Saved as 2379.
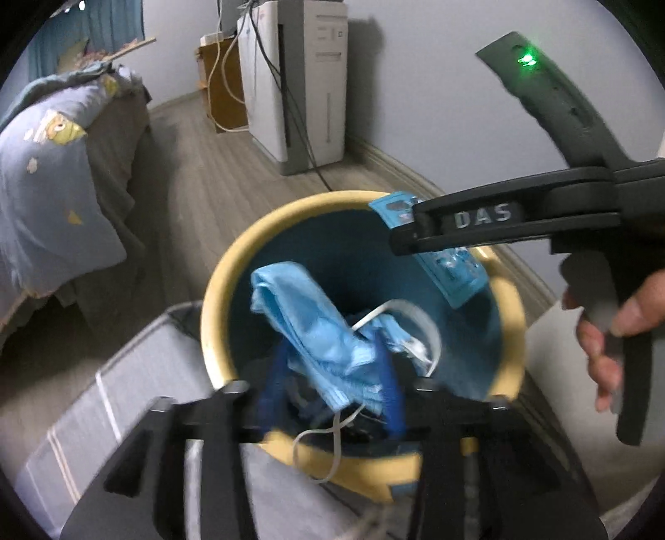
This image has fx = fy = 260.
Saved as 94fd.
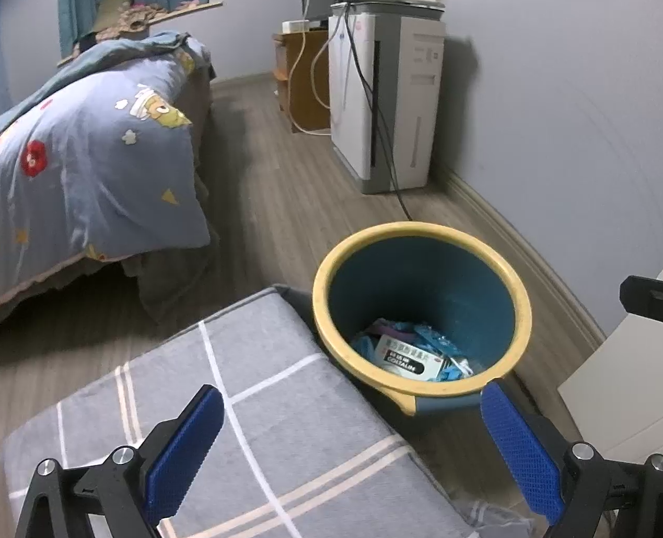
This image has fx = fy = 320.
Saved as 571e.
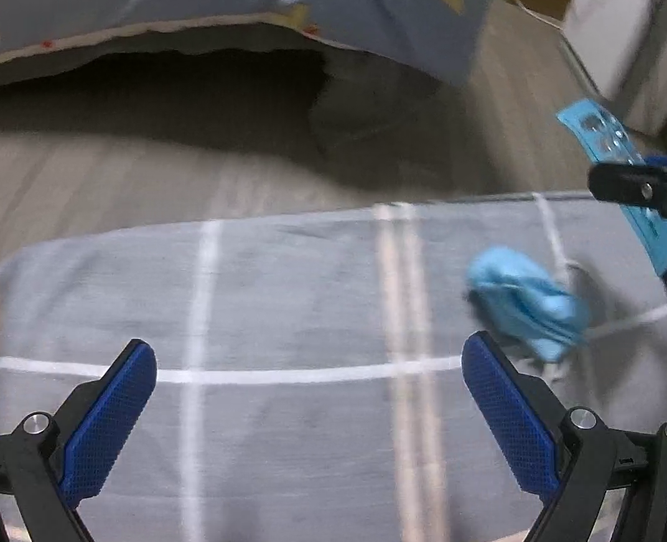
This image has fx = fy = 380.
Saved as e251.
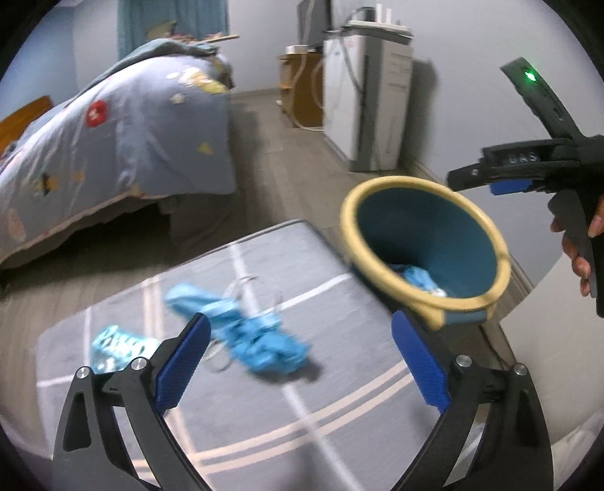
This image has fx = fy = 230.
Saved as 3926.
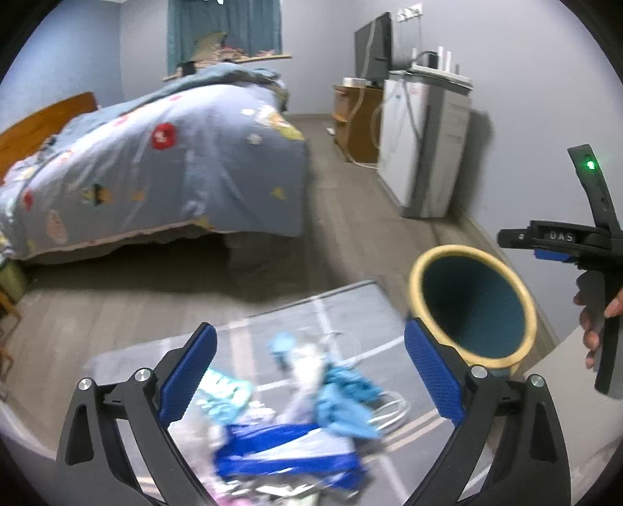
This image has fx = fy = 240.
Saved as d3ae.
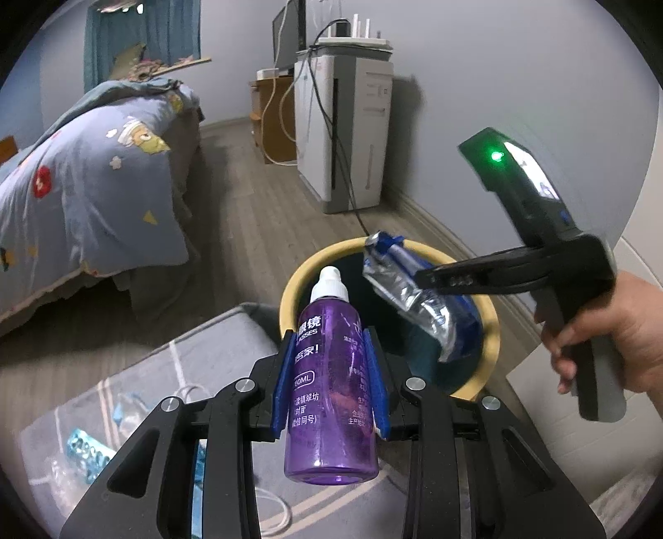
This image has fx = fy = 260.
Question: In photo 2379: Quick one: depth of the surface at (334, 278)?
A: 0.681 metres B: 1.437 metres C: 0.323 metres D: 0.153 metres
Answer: C

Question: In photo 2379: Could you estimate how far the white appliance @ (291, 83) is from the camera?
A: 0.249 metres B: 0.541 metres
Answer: B

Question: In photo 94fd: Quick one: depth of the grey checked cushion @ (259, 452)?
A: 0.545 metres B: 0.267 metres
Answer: B

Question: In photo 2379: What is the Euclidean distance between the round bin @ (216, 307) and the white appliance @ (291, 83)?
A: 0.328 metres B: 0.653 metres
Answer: B

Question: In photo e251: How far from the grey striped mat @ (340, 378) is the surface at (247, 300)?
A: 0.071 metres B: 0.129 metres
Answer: B

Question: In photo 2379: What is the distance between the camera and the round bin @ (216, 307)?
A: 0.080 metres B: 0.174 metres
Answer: B

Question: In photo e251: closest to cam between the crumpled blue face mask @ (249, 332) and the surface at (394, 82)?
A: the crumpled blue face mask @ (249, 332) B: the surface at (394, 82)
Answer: A

